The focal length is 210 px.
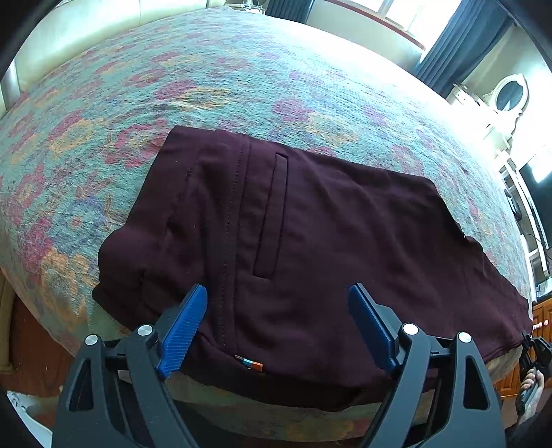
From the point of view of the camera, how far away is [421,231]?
0.600ft

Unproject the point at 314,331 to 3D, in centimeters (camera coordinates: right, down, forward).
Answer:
(2.3, 6.0, 11.6)

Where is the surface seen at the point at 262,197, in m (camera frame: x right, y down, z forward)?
(-0.010, -0.023, 0.145)

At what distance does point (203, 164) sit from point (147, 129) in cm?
11.7

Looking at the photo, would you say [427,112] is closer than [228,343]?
No

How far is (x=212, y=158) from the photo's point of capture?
0.474 feet

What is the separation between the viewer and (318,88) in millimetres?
310

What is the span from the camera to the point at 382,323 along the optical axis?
0.074 meters

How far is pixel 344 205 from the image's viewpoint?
0.167 m

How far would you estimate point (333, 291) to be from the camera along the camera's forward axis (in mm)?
132

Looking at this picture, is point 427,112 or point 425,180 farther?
point 427,112

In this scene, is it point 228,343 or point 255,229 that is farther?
point 255,229

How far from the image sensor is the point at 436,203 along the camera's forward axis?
196mm

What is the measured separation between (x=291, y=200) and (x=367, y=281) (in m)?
0.083

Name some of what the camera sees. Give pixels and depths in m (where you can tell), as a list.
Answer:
- oval mirror (507,97)
- dark maroon pants (311,241): 0.142 m
- floral bedspread (242,86): 0.256 m

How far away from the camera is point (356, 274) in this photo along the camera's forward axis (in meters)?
0.144

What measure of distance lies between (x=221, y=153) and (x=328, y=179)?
0.092 meters

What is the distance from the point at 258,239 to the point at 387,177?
0.529 feet
